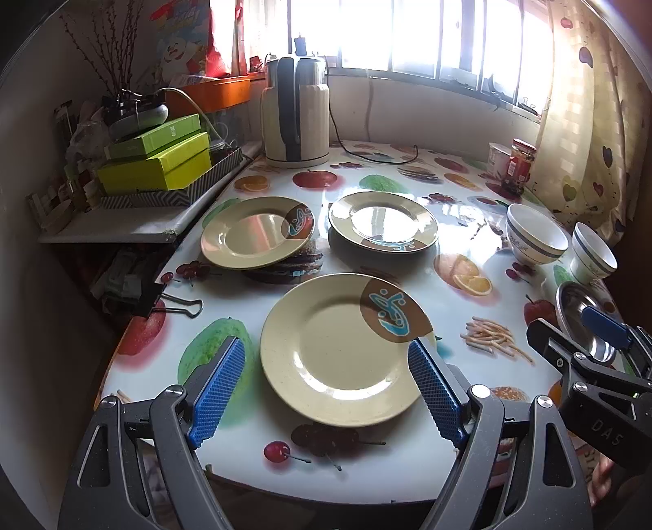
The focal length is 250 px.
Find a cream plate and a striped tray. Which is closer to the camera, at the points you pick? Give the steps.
Cream plate: pixel (381, 221), depth ≈ 33.1 cm
Striped tray: pixel (184, 197), depth ≈ 38.3 cm
Comparison: 33.1 < 38.3
Answer: cream plate
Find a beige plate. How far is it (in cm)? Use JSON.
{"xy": [336, 339], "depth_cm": 21.3}
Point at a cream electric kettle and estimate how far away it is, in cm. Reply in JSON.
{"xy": [295, 96], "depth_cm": 34.2}
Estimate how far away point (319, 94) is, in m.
0.397
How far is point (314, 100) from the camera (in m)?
0.399
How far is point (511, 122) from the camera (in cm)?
51.3
